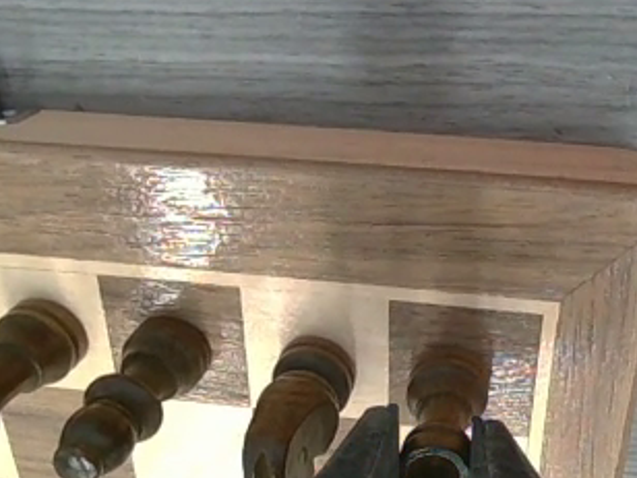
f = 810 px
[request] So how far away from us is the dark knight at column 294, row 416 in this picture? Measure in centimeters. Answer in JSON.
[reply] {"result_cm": 14.5}
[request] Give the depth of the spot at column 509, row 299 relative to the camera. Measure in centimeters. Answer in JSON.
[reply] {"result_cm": 15.4}
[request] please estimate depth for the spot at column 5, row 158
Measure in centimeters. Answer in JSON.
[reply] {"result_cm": 17.0}
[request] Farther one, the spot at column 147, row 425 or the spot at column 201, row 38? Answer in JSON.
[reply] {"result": "spot at column 201, row 38"}
